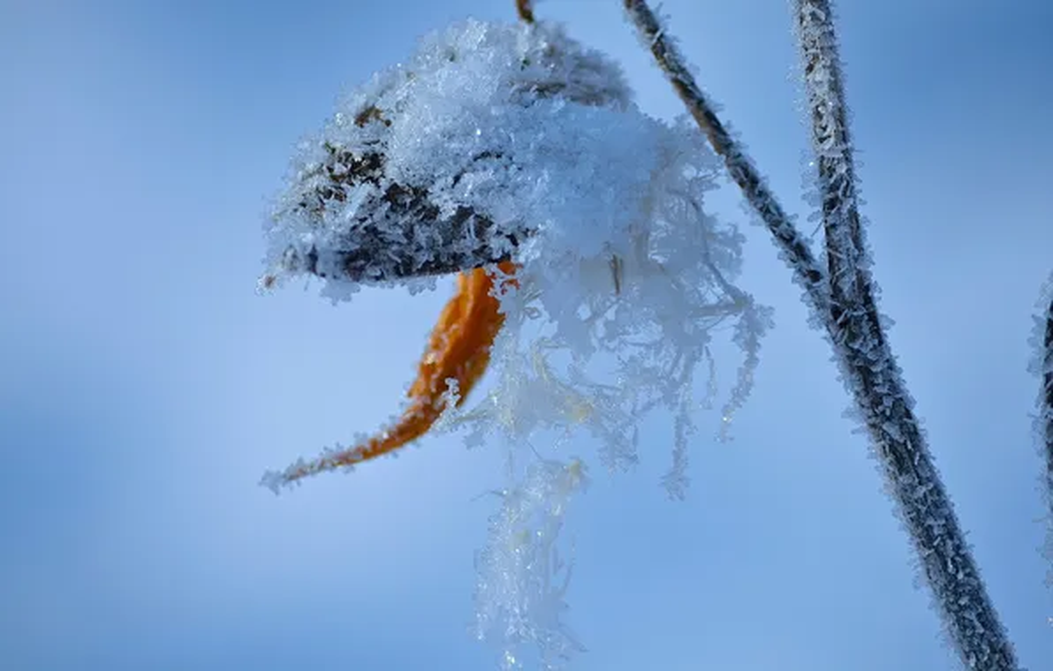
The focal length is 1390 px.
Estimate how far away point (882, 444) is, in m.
0.160
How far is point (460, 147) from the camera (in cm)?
16.8
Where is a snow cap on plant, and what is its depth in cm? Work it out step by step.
Position in the image: (433, 156)
Opposite edges: (264, 283), (582, 46)
Size in the image = sqrt((582 - 264)^2 + (283 - 46)^2) = 397 px
True size: about 4.8 cm
Distance from the camera = focal length * true size / size in the image = 1390 * 4.8 / 397 = 16.8 cm
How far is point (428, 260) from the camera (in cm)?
16.4
